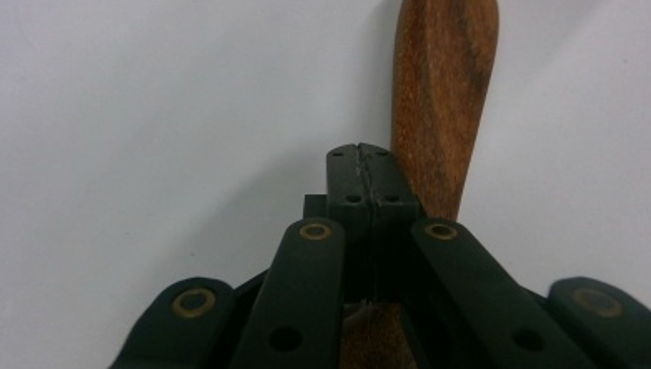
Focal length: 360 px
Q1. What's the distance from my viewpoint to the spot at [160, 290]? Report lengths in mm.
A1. ~120 mm

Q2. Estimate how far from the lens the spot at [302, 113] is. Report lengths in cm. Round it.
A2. ~12 cm

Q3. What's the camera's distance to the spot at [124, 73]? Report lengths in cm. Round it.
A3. ~12 cm

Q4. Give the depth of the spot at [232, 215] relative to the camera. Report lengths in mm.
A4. ~122 mm

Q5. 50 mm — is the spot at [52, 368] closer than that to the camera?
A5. nope

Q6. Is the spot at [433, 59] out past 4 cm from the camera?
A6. yep

